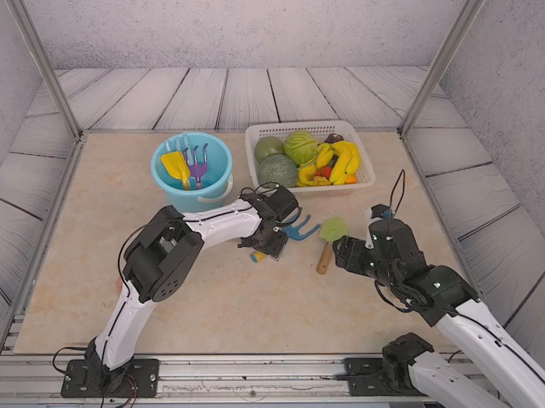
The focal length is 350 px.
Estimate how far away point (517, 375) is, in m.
0.441
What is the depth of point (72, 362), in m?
0.759
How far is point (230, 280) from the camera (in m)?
0.894
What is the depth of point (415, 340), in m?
0.673
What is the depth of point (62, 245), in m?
0.962
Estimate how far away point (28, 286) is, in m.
0.906
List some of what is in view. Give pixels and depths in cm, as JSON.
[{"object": "smooth green melon", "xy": [268, 144], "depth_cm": 109.2}, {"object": "yellow banana bunch", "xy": [347, 162], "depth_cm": 98.8}, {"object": "yellow bell pepper", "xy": [306, 172], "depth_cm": 104.7}, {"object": "green cabbage", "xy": [301, 146], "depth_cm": 100.7}]
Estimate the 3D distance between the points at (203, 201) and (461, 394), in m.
0.585
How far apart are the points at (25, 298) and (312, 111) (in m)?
1.020
